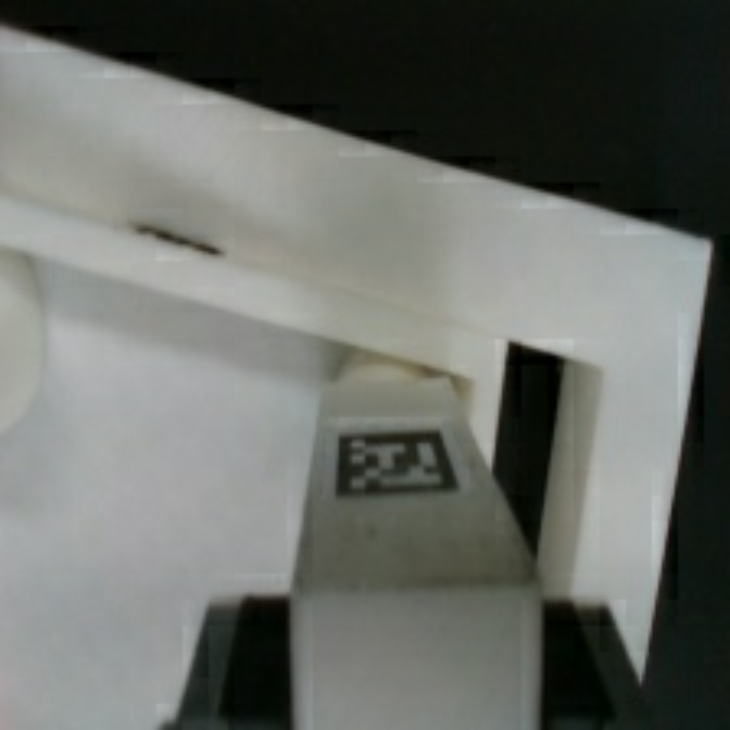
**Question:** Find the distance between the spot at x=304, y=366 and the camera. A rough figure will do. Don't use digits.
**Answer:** One hundred fifty-four millimetres.

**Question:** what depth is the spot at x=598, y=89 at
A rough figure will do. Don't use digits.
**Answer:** One hundred thirty-nine millimetres.

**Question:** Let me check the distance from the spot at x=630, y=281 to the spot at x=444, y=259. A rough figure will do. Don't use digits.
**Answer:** Forty-two millimetres.

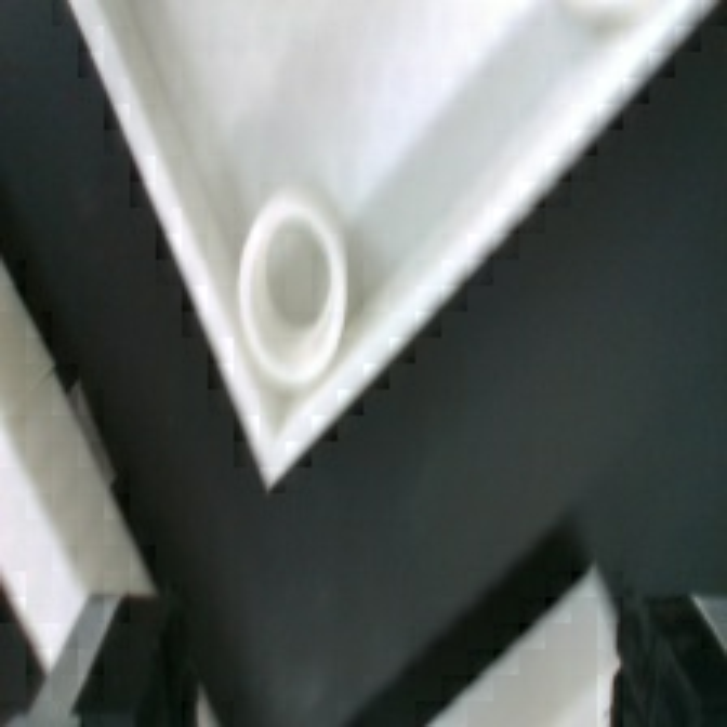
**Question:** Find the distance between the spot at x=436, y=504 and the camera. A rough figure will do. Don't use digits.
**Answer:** Two hundred four millimetres.

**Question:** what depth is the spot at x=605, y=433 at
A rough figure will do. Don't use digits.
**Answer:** Two hundred two millimetres.

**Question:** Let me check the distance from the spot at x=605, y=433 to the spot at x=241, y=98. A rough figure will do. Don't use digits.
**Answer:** One hundred fifty-four millimetres.

